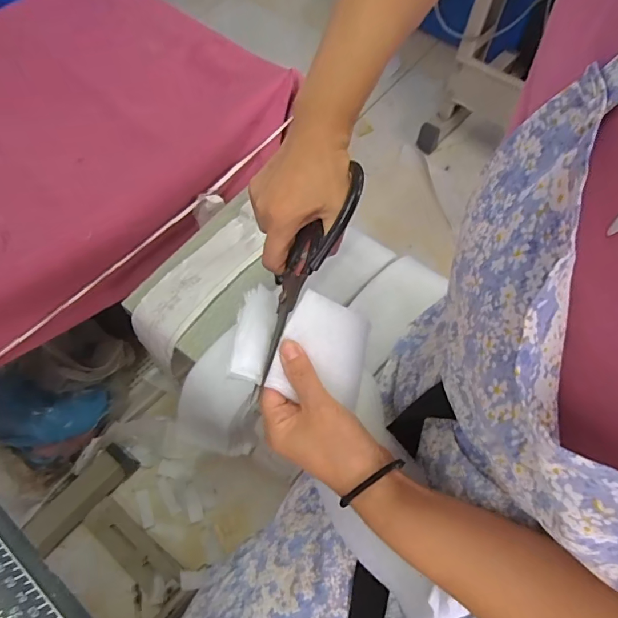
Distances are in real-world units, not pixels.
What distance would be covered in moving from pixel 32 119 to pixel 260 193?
513 millimetres

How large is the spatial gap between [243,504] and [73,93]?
0.782m

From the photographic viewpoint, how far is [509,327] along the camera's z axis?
20.5cm

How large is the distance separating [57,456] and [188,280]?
49.6 cm

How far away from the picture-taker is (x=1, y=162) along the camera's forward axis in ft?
2.051

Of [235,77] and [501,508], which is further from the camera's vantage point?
[235,77]

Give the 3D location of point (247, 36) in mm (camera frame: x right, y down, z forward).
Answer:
(-254, -1073, 1872)

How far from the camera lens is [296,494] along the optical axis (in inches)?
16.25

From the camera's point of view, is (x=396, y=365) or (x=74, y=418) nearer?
(x=396, y=365)

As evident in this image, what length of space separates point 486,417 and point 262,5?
6.711 ft

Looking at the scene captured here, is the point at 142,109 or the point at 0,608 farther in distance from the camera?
the point at 142,109

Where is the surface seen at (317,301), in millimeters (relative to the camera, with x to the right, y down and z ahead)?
(5, -4, 328)

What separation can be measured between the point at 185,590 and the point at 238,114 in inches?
31.96

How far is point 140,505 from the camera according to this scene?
876 millimetres

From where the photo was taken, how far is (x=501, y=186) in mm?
221

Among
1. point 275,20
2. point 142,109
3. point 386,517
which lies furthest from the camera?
point 275,20

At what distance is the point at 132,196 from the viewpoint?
24.92 inches

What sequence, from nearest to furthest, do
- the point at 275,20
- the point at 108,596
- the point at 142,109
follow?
the point at 142,109 < the point at 108,596 < the point at 275,20

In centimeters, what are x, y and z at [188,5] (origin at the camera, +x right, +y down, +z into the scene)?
(-47.3, -115.4, 180.5)

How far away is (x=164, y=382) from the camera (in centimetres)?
99.0

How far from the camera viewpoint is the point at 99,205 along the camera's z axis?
2.005ft

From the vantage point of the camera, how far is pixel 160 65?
0.731 metres

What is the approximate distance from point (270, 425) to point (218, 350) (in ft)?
0.843
